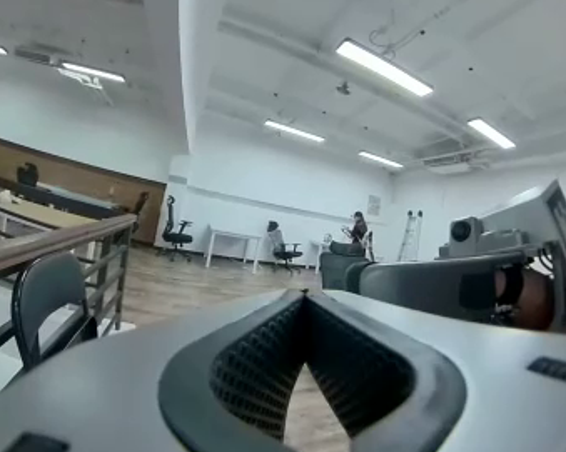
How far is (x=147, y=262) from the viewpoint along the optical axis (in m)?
4.122

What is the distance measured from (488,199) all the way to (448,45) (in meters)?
3.350

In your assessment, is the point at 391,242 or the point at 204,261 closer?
the point at 204,261

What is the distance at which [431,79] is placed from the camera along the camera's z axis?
2.968 meters

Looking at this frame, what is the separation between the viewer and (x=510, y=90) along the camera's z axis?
2.625 m

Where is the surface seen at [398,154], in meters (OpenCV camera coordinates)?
(2.875, -1.719, 5.696)

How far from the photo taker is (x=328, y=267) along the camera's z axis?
2.449m

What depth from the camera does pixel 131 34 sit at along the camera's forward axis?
2.773m

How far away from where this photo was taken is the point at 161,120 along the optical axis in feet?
15.871

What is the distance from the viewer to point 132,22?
253.3 cm

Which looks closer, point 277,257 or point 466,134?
point 466,134

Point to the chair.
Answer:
(50, 311)

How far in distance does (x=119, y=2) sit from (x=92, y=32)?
1.309 m

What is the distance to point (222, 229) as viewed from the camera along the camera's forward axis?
223.44 inches

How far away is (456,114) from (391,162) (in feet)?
6.248

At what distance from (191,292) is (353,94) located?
3.935 meters

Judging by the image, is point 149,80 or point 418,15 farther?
point 149,80

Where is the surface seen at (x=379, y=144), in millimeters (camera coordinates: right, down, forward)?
(2310, -1898, 5488)
